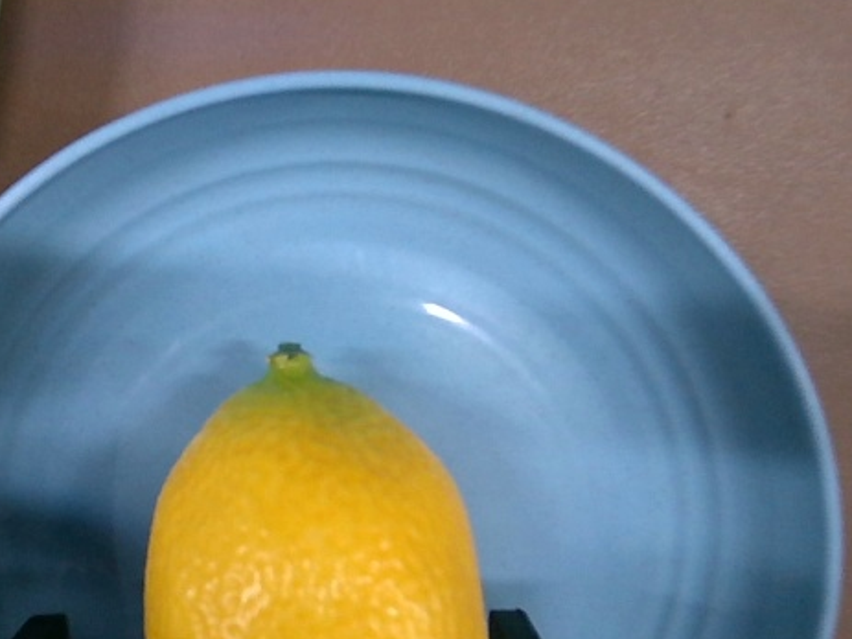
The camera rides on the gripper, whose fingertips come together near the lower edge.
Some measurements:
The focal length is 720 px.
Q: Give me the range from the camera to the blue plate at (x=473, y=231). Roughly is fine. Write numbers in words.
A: fourteen centimetres
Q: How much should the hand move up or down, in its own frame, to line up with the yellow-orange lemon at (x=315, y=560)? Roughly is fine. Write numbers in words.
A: up: four centimetres
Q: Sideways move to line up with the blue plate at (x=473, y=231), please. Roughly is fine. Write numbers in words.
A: right: four centimetres
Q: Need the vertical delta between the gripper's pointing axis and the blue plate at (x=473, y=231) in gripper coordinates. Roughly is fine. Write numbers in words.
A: up: nine centimetres
